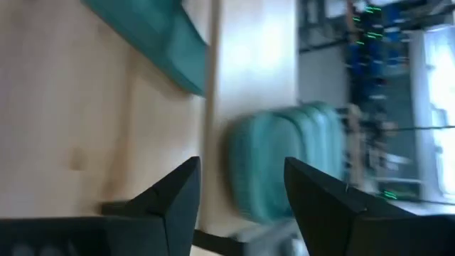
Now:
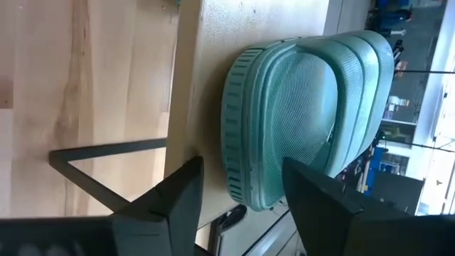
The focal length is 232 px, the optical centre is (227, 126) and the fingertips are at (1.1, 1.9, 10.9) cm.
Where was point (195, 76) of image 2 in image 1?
[212, 132]
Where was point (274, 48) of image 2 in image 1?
[259, 115]
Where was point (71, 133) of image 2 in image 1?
[115, 188]
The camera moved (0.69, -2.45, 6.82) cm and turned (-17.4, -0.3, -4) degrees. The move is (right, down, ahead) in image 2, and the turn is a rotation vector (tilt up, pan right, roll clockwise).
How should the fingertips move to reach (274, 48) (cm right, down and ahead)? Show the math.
In image 1: (259, 115)
Lens distortion: small
Corrected for the turn = (259, 115) rotated by (17.4, 0.3, 4) degrees = (266, 44)
Shift in x = 266 - 274 = -8 px, too small to triangulate
Depth: about 11.0 cm
Right of the camera = (x - centre x) * depth / focal length = (274 - 227) * 11.0 / 232 = 2.2 cm
Down from the camera = (y - centre y) * depth / focal length = (48 - 126) * 11.0 / 232 = -3.7 cm
Offset = (right, down, depth) - fingertips = (2.2, -3.7, 11.0) - (1.1, 1.9, 10.9) = (1.1, -5.6, 0.1) cm
Between the fingers? no
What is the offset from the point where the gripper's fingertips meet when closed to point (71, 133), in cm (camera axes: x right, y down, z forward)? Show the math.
In image 1: (115, 188)
Lens distortion: small
Corrected for the turn = (115, 188) rotated by (17.4, 0.3, 4) degrees = (118, 109)
Shift in x = 118 - 71 = 47 px
Pixels from centre = 118 - 227 = -109 px
Depth = (focal length * move right - pixels from centre * move ahead) / shift = (232 * 0.69 - (-109) * 6.82) / 47 = (160.08 - (-743.38)) / 47 = 903.46 / 47 = 19.2 cm
Right of the camera: about -13.1 cm
Down from the camera: about 0.6 cm
Offset = (right, down, depth) - fingertips = (-13.1, 0.6, 19.2) - (1.1, 1.9, 10.9) = (-14.2, -1.3, 8.3) cm
Between the fingers? no
